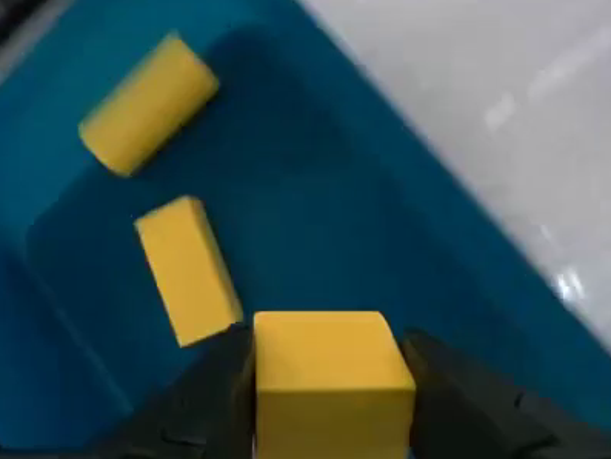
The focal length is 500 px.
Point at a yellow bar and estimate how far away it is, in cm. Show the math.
Pixel: (190, 270)
Endpoints: (165, 206), (212, 333)
Apparent span = √((212 - 165)² + (333 - 206)²) = 135 px
Real span ≈ 6.6 cm
Distance = focal length · real span / apparent span = 500 · 6.6 / 135 = 24.4 cm
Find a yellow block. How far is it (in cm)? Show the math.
Pixel: (336, 388)
Endpoints: (257, 408), (413, 408)
Apparent span = 413 - 257 = 156 px
Real span ≈ 2.8 cm
Distance = focal length · real span / apparent span = 500 · 2.8 / 156 = 9.0 cm
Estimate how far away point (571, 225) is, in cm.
21.7
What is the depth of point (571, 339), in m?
0.18
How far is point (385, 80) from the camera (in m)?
0.23
